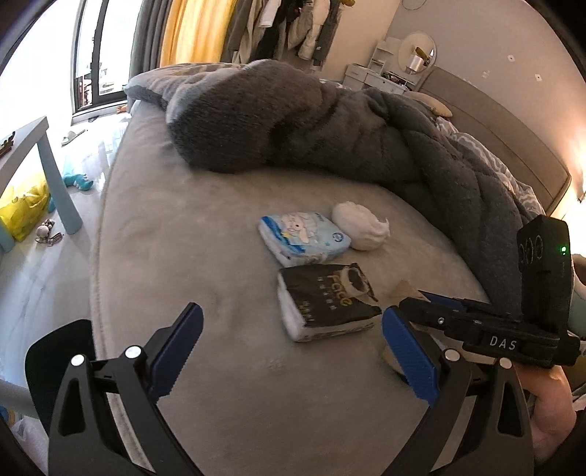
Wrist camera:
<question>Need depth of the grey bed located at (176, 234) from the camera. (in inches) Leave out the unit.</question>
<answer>6.7</answer>
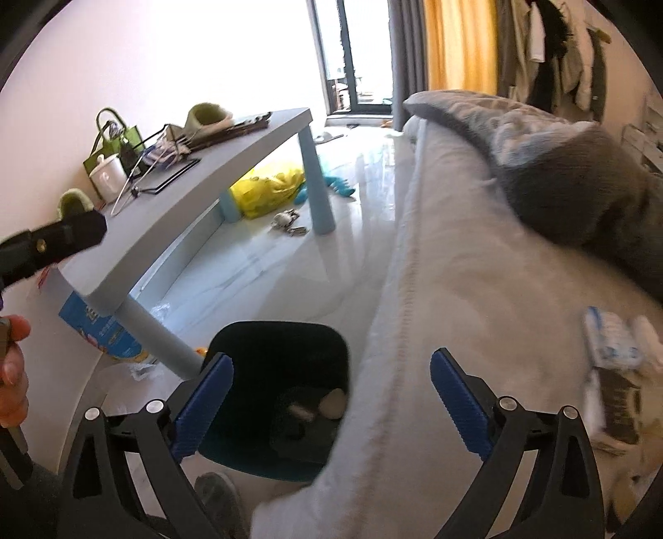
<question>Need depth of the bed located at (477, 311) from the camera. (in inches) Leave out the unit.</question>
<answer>6.3</answer>
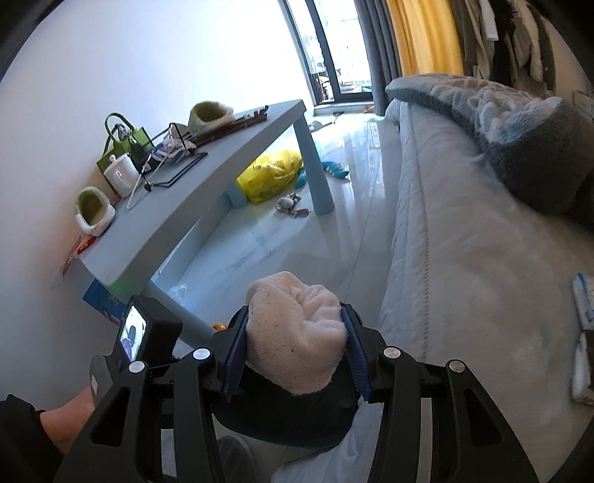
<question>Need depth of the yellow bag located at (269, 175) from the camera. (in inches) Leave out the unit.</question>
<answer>40.3</answer>
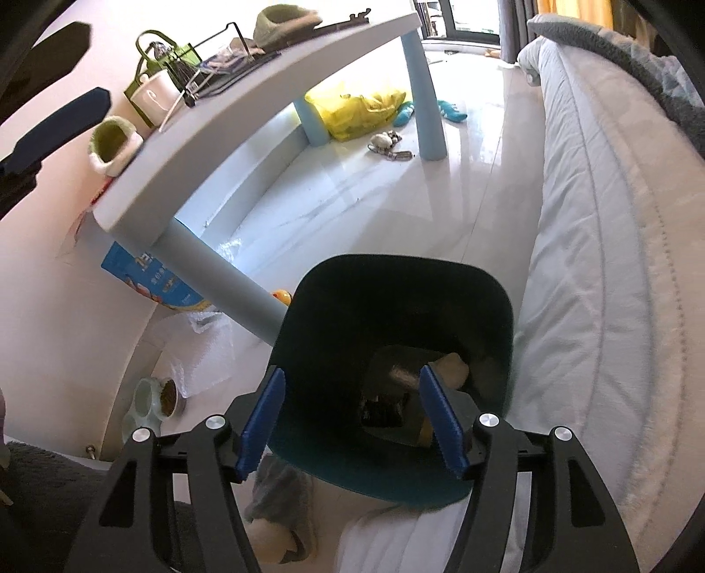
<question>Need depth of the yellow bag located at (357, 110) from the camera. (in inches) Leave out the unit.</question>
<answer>30.7</answer>
